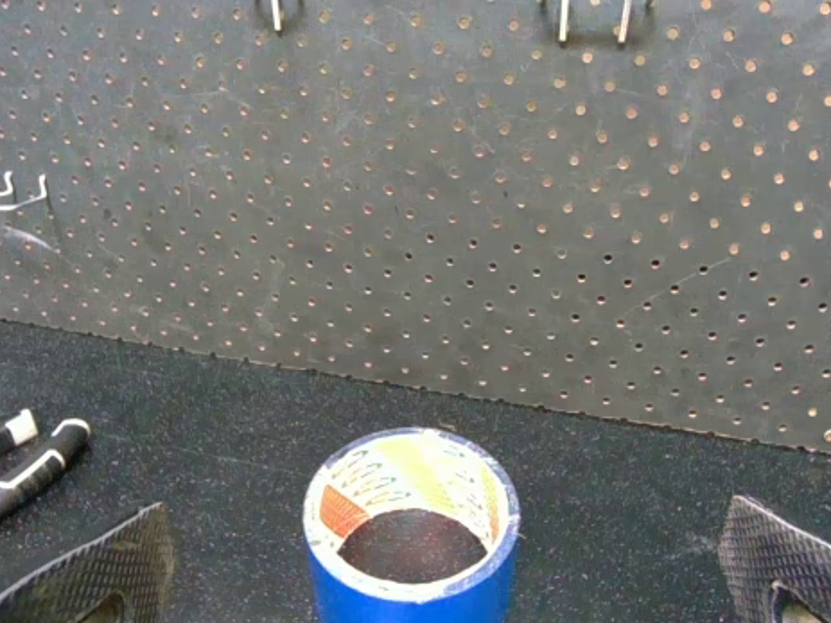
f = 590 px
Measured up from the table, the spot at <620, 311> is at 73 millimeters.
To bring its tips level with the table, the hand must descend 159 millimeters.
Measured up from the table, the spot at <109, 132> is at 148 millimeters.
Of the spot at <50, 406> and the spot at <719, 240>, the spot at <719, 240> is higher.
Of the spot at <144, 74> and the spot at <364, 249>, the spot at <364, 249> is lower.
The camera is 236 millimeters above the table.
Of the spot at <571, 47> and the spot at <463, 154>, the spot at <463, 154> is lower.
